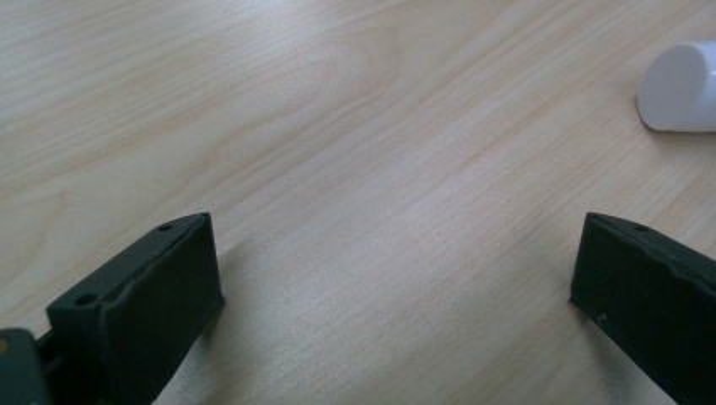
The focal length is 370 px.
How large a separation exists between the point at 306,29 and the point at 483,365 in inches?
5.23

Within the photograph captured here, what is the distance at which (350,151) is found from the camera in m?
0.12

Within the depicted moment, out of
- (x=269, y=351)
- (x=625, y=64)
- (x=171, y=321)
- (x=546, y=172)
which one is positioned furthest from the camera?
(x=625, y=64)

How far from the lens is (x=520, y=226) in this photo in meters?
0.11

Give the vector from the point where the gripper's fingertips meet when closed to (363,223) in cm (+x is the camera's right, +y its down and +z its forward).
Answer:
(-0.8, -0.1, -0.6)

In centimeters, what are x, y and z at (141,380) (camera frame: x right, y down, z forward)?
(-3.6, 3.0, 6.0)

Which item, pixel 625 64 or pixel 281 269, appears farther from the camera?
pixel 625 64

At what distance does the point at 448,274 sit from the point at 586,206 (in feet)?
0.16

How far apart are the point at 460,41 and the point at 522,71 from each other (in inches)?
1.05

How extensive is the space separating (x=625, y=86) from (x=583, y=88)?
0.02m

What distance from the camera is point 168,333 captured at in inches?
2.63

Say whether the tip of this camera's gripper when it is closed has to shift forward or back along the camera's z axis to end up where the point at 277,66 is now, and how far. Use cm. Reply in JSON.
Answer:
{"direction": "forward", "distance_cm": 2.3}

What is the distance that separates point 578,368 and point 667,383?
0.089 feet

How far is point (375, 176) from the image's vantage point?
115mm

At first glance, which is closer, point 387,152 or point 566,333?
point 566,333

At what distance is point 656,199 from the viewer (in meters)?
0.11

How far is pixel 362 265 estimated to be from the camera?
0.10 metres

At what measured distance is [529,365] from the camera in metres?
0.09

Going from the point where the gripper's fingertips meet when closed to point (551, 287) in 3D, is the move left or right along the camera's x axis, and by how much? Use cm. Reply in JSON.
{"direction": "right", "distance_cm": 4.3}

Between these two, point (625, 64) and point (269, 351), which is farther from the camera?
point (625, 64)

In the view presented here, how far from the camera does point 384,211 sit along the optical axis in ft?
0.36

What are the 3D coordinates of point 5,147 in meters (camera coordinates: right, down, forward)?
(-0.116, -0.018, 0.120)

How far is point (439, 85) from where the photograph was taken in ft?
0.43

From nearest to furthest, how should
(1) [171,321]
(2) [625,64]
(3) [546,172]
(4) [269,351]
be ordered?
(1) [171,321]
(4) [269,351]
(3) [546,172]
(2) [625,64]

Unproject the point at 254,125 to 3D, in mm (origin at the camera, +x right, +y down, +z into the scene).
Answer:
(-35, -26, 124)

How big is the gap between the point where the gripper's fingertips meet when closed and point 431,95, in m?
0.05

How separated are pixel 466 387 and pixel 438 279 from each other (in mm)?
27
